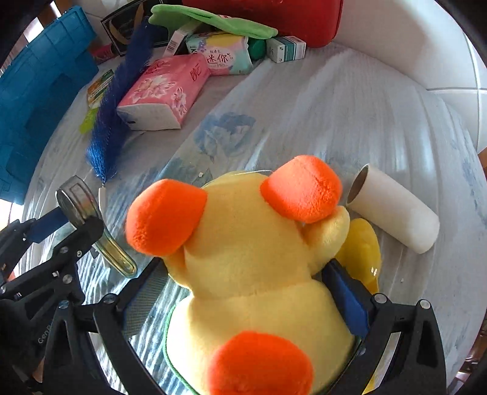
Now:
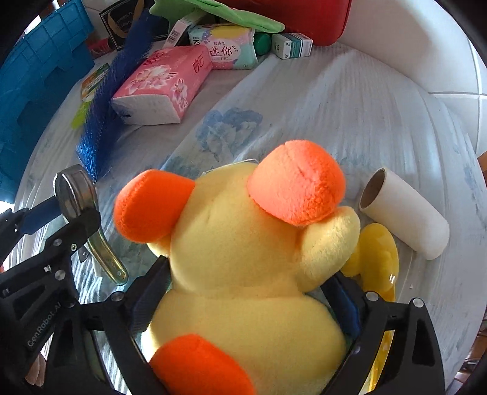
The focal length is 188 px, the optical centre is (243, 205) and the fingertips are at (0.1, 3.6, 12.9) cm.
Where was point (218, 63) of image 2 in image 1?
[215, 70]
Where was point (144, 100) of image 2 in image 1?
[147, 108]
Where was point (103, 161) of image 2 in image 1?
[111, 163]
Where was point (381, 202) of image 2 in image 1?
[364, 197]
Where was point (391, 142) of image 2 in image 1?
[382, 140]
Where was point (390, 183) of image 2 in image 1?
[374, 179]
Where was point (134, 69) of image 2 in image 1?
[136, 78]
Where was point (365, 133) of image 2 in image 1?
[355, 132]
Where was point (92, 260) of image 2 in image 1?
[101, 255]
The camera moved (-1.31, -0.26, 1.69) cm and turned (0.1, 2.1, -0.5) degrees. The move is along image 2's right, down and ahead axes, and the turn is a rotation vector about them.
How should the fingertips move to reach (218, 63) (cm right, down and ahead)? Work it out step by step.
Match in image 1: (215, 70)
Lens distortion: too large to triangulate
Depth ≈ 20.6 cm
Right of the camera ≈ -3.5 cm
Down from the camera ≈ -20.0 cm
Offset = (right, down, depth) − fingertips = (-3.5, -20.0, 20.6) − (0.1, 3.6, 12.9) = (-3.6, -23.6, 7.7) cm
Is that point where the fingertips would close? no
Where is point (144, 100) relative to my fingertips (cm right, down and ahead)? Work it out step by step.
Match in image 1: (147, 108)
Lens distortion: too large to triangulate
Depth ≈ 15.3 cm
Right of the camera ≈ -10.3 cm
Down from the camera ≈ -11.0 cm
Offset = (right, down, depth) − fingertips = (-10.3, -11.0, 15.3) − (0.1, 3.6, 12.9) = (-10.4, -14.6, 2.4) cm
Is that point where the fingertips would close? no
